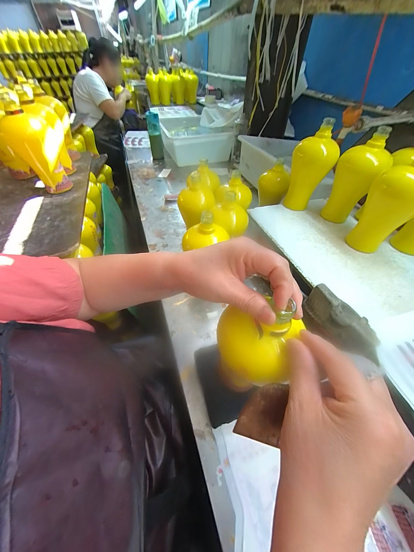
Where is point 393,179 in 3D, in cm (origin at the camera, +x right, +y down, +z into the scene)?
(35.1, -18.2, 36.7)

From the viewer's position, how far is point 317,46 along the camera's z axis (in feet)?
2.80

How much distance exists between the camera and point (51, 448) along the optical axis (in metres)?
0.16

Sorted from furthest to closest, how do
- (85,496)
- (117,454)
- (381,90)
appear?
1. (381,90)
2. (117,454)
3. (85,496)

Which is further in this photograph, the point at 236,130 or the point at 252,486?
the point at 236,130

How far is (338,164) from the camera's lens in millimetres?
484

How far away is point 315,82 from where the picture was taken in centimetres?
102.2

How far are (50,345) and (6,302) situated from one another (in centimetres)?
6.3

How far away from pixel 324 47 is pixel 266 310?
132.2cm

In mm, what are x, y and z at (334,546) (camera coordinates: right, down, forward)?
(71, 152, 109)

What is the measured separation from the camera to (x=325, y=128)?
0.45m

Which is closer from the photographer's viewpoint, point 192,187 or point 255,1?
point 192,187

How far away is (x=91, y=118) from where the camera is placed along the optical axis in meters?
1.22

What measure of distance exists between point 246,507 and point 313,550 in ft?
0.79

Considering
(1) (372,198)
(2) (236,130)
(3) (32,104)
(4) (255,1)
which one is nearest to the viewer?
(1) (372,198)

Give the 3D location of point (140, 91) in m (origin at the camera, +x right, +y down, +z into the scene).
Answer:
(-0.471, -1.311, 1.384)

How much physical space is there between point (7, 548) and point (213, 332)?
36.4 cm

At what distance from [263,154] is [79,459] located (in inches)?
36.80

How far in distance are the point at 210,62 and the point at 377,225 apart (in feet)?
6.62

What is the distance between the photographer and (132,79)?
1.86m

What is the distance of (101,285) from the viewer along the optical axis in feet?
0.95

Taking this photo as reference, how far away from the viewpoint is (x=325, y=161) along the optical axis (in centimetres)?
48.3

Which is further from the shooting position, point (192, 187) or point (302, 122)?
point (302, 122)
